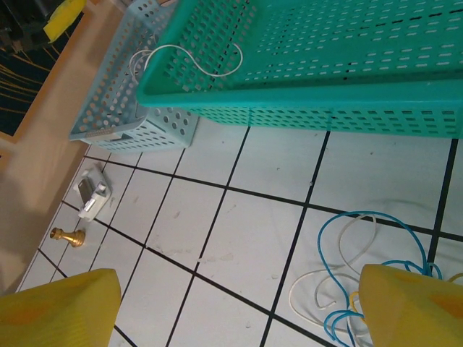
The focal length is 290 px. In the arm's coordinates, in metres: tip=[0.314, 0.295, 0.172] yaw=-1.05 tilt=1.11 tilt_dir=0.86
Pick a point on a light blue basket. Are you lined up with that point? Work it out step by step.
Light blue basket: pixel (145, 129)
Where the gripper would land, going straight down: (361, 316)
Error right in the picture ≈ -0.186 m
Error up in the picture ≈ 0.215 m
Picture right, in the arm's axes = (cos(yaw), sin(yaw)) = (cos(-1.05), sin(-1.05)) = (0.498, -0.867)
Picture up, in the arm's axes = (-sin(yaw), cos(yaw)) = (0.867, 0.498)
Move = error right · picture right + error up · picture up = -0.186 · (0.498, -0.867) + 0.215 · (0.867, 0.498) = (0.094, 0.268) m
Target = tip + move = (0.314, 0.295) + (0.094, 0.268) = (0.408, 0.563) m
Distance to move = √(0.094² + 0.268²) = 0.284 m
Lined up (within 0.02 m)? 0.284 ≥ 0.02, so no
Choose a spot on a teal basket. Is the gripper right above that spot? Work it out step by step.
Teal basket: pixel (349, 65)
Where the gripper would land, going straight down: (361, 316)
Error right in the picture ≈ 0.046 m, ignoring height (the point only appears left of the landing spot because of the viewpoint)
Error up in the picture ≈ 0.229 m
Picture right, in the arm's axes = (cos(yaw), sin(yaw)) = (cos(-1.05), sin(-1.05)) = (0.498, -0.867)
Picture up, in the arm's axes = (-sin(yaw), cos(yaw)) = (0.867, 0.498)
Move = error right · picture right + error up · picture up = 0.046 · (0.498, -0.867) + 0.229 · (0.867, 0.498) = (0.221, 0.074) m
Target = tip + move = (0.314, 0.295) + (0.221, 0.074) = (0.535, 0.369) m
Distance to move = √(0.221² + 0.074²) = 0.233 m
Lined up (within 0.02 m)? 0.233 ≥ 0.02, so no
